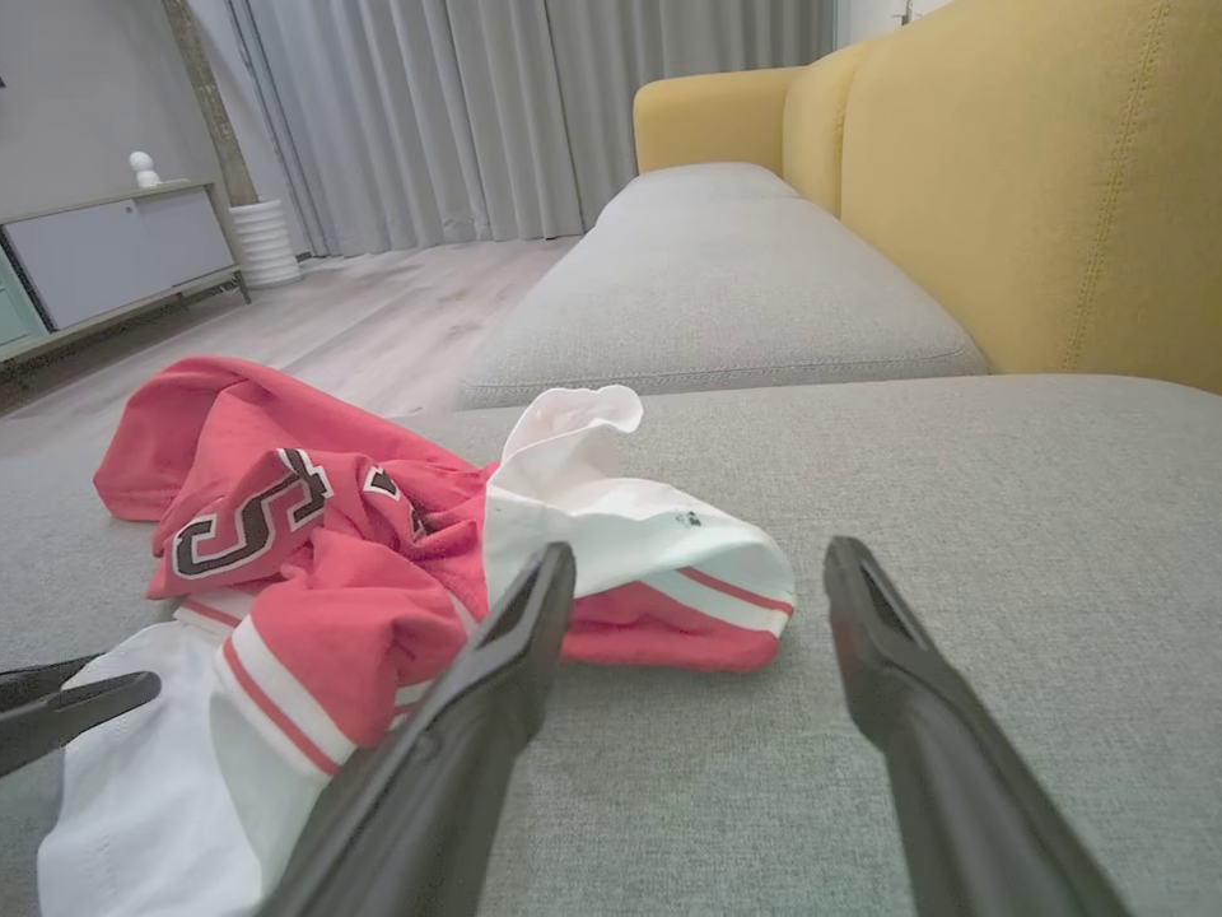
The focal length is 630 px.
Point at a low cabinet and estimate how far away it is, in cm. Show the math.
Position in the image: (29, 269)
Edge pixels: (13, 217), (58, 344)
Apparent size = √((58 − 13)² + (344 − 217)²) = 135 px
Real size ≈ 37.8 cm
Depth = focal length × real size ÷ apparent size = 630 × 37.8 ÷ 135 = 176.4 cm
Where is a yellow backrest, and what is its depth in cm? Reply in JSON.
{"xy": [1148, 191], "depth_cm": 47.9}
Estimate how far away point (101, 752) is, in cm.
20.4
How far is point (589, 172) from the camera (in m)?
3.479
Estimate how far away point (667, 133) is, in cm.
258.8
